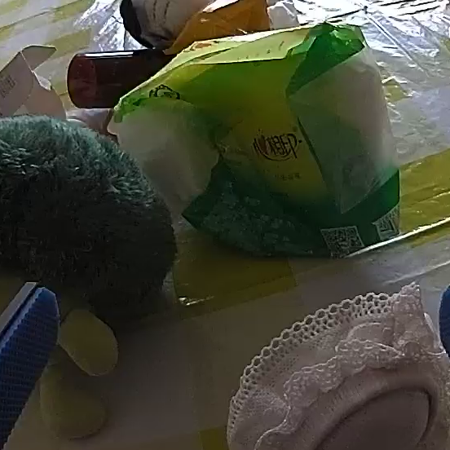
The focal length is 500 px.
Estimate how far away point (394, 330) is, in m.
0.136
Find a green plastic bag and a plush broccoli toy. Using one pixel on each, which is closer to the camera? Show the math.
Green plastic bag: pixel (264, 137), depth ~ 23.2 cm
Plush broccoli toy: pixel (41, 199), depth ~ 15.9 cm
Comparison: 15.9 < 23.2
Closer to the camera: plush broccoli toy
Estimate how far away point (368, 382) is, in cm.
13.2
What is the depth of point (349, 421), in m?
0.130
